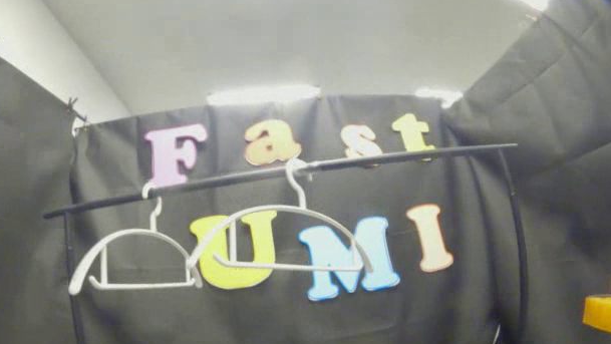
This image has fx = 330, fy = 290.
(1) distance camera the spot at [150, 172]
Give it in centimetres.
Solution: 120
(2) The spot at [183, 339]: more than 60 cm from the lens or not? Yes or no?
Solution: Yes
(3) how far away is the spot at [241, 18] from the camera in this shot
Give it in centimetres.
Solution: 204
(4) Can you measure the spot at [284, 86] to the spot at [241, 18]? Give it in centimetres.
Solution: 86
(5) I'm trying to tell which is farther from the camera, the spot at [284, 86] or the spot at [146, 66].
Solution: spot at [284, 86]
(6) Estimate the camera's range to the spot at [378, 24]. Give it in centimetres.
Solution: 223
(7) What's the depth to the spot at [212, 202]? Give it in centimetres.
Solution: 118
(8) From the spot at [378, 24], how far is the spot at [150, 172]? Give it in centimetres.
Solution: 208
